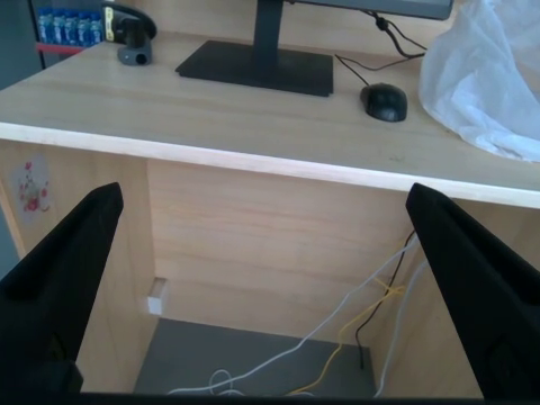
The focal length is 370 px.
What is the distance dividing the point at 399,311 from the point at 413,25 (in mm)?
730

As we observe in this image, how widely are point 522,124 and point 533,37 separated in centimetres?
23.1

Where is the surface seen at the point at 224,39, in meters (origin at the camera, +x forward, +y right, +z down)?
(0.739, -0.090, -0.323)

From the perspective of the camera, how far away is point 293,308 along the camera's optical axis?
1.22 m

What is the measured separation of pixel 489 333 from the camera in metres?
0.09

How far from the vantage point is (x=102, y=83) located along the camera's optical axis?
47.5 centimetres

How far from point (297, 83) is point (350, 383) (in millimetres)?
1010

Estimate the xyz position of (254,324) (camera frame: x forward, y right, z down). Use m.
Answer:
(1.283, -0.051, 0.428)

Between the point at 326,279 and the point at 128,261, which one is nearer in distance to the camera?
the point at 128,261

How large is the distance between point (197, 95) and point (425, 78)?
327 mm

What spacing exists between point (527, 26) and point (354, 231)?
57.3 centimetres

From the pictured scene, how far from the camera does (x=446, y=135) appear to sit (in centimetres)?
46.6

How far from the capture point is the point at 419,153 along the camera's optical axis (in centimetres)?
41.4

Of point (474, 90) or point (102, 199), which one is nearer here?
point (102, 199)

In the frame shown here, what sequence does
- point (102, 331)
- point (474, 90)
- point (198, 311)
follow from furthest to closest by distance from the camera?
point (198, 311)
point (102, 331)
point (474, 90)

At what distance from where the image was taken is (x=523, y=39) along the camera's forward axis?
1.895 feet

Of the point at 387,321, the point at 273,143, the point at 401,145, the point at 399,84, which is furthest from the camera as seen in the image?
the point at 387,321

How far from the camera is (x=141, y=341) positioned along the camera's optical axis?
110.9 cm

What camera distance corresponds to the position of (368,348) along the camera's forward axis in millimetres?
1268

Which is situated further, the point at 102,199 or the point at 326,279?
the point at 326,279

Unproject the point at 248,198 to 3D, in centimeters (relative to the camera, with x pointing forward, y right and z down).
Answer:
(96.5, -5.6, -0.8)

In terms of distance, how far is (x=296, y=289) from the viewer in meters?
1.16

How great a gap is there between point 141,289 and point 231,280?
10.90 inches
